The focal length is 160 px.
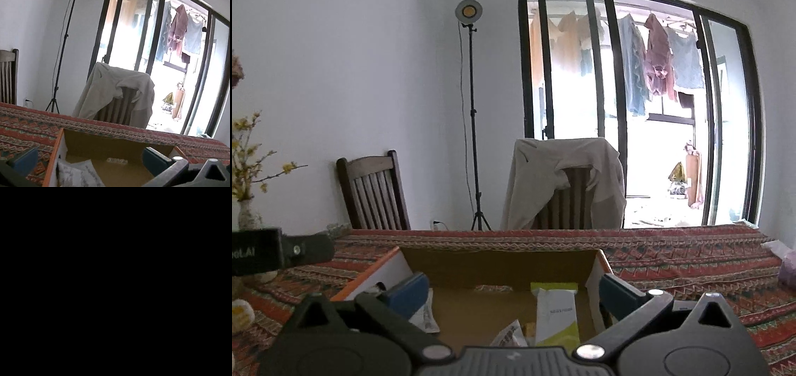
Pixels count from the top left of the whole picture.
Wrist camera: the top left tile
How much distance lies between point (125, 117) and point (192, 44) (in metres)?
2.534

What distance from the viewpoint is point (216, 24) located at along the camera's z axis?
2.420 metres

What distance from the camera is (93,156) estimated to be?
0.407 metres

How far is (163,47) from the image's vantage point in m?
2.580

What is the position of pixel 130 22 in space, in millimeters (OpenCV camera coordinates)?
(260, -1083, 2341)

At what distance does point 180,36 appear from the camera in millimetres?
2661

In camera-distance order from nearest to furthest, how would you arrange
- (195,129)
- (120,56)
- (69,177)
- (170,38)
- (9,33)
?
(69,177)
(9,33)
(120,56)
(195,129)
(170,38)

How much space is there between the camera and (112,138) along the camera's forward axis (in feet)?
1.339

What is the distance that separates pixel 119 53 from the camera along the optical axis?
6.890ft

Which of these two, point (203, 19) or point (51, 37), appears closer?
point (51, 37)

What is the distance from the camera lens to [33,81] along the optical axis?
1.631m

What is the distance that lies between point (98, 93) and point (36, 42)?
2.832 feet

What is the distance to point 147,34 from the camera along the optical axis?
210.1cm

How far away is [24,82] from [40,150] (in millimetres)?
1183

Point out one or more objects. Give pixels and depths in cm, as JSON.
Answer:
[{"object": "white printed packet", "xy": [81, 178], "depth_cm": 27.0}]

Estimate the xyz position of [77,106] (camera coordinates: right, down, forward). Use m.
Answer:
(-0.287, 0.101, 1.249)

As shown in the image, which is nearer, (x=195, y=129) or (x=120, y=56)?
(x=120, y=56)

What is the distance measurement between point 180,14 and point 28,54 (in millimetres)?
2632
